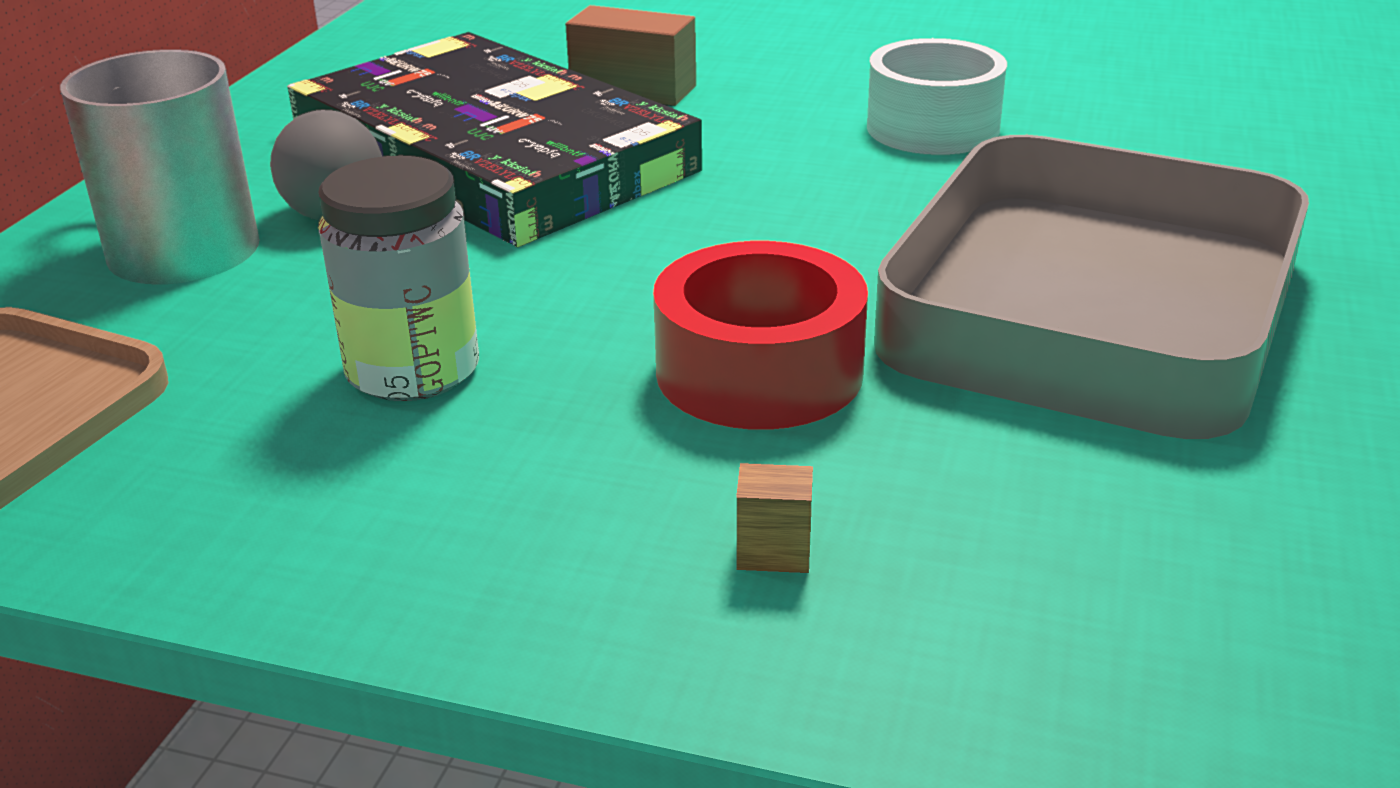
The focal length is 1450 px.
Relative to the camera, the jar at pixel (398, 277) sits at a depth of 67.7 cm.
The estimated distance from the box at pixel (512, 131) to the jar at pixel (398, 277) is 26.4 cm.
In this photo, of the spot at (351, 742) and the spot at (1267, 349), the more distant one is the spot at (351, 742).
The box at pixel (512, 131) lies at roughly 91.6 cm from the camera.
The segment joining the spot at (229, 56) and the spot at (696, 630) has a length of 109.5 cm.
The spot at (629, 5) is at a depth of 124.3 cm.
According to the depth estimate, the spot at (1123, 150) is 85.9 cm from the camera.
